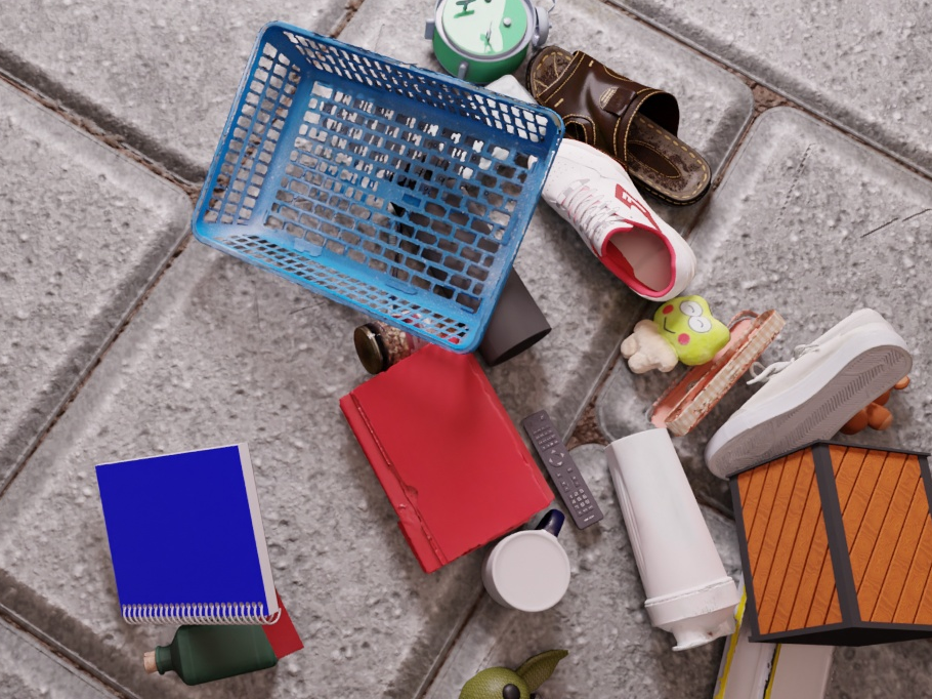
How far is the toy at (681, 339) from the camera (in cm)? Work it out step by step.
Edges: (632, 372), (711, 312)
True size parallel to the image plane ≈ 11.2 cm
Apparent size = √((711 - 632)² + (372 - 312)²) = 99 px
Focal length ≈ 940 px
Depth = focal length × true size / apparent size = 940 × 11.2 / 99 = 106.3 cm
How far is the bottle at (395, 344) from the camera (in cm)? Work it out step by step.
Edges: (365, 371), (420, 337)
True size parallel to the image plane ≈ 7.1 cm
Apparent size = √((420 - 365)² + (371 - 337)²) = 65 px
Depth = focal length × true size / apparent size = 940 × 7.1 / 65 = 102.7 cm
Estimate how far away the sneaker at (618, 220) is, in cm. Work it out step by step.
Edges: (556, 150), (683, 290)
True size parallel to the image plane ≈ 21.2 cm
Apparent size = √((683 - 556)² + (290 - 150)²) = 189 px
Depth = focal length × true size / apparent size = 940 × 21.2 / 189 = 105.4 cm
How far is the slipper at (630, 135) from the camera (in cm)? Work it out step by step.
Edges: (534, 55), (711, 179)
True size parallel to the image plane ≈ 25.8 cm
Apparent size = √((711 - 534)² + (179 - 55)²) = 216 px
Depth = focal length × true size / apparent size = 940 × 25.8 / 216 = 112.3 cm
